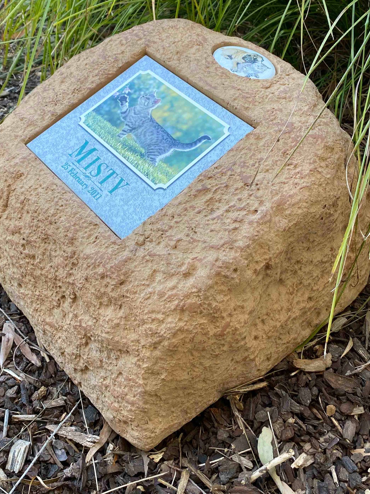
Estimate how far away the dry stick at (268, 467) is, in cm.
46.3
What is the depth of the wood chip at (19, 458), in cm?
48.9
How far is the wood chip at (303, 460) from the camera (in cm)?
47.1
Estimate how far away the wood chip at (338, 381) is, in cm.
51.9
